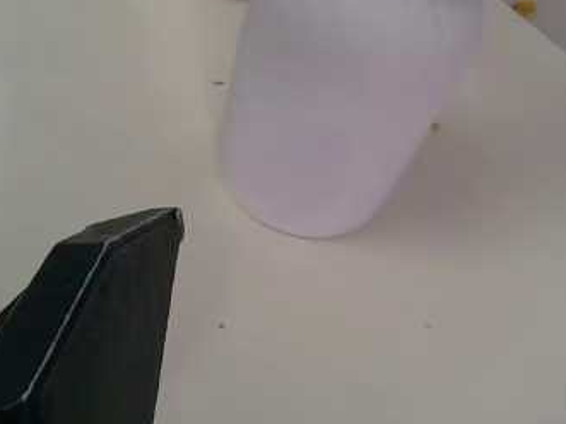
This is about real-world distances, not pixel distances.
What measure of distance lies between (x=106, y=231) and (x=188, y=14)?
0.854ft

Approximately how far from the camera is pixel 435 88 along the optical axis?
206 mm

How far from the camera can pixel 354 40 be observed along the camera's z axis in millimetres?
191

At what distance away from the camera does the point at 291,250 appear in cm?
27.1

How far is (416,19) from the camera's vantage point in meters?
0.185

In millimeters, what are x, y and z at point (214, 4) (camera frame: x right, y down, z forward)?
(-34, -104, 336)

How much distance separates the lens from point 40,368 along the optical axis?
6.4 cm

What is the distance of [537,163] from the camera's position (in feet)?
1.093

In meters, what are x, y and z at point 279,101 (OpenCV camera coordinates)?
(-0.001, -0.036, 0.221)

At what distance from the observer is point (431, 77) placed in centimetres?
20.0

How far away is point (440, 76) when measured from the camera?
0.663 ft

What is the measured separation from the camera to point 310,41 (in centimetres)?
19.7

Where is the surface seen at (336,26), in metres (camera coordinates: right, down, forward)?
(0.015, -0.053, 0.190)

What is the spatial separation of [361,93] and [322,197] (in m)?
0.057

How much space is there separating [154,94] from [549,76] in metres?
0.230
